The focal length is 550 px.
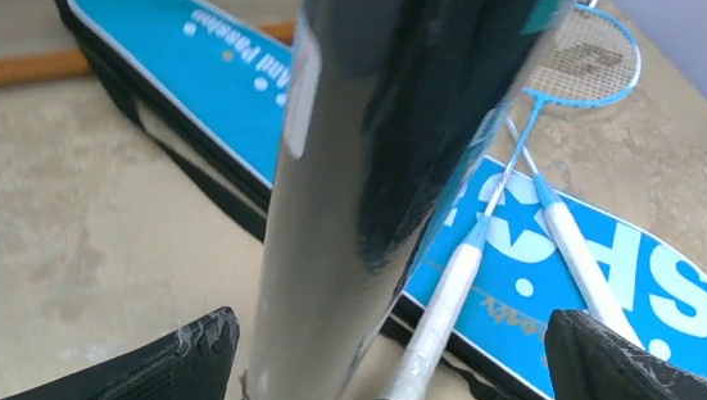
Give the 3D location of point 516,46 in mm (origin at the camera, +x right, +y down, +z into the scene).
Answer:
(38, -35, 125)

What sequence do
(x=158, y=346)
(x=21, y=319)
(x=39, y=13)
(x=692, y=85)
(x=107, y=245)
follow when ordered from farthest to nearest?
(x=692, y=85) > (x=39, y=13) > (x=107, y=245) > (x=21, y=319) > (x=158, y=346)

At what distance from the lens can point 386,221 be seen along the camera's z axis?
17.8cm

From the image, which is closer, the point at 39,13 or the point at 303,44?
the point at 303,44

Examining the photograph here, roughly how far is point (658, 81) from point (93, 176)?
2.357 ft

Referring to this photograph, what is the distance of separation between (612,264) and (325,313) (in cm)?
38.8

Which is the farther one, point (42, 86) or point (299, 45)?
point (42, 86)

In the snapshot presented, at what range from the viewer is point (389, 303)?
0.245 metres

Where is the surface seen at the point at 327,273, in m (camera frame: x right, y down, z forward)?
(-0.009, 0.028, 0.208)

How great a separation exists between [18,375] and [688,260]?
0.576 meters

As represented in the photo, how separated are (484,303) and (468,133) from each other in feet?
1.103

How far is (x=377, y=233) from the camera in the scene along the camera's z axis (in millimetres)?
184

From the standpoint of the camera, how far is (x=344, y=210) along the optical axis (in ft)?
0.581

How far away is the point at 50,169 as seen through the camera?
1.535 feet

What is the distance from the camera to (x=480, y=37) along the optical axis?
121mm

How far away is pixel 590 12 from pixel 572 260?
45.6cm

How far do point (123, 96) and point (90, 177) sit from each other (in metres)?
0.077

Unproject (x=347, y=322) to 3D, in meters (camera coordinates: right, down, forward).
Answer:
(-0.002, 0.054, 0.242)

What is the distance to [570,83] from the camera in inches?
26.38

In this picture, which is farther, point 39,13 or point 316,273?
point 39,13

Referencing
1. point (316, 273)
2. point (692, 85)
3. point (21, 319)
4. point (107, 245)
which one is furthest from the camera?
point (692, 85)

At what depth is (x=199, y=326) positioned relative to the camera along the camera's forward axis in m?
0.134

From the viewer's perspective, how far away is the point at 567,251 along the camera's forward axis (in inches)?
19.61
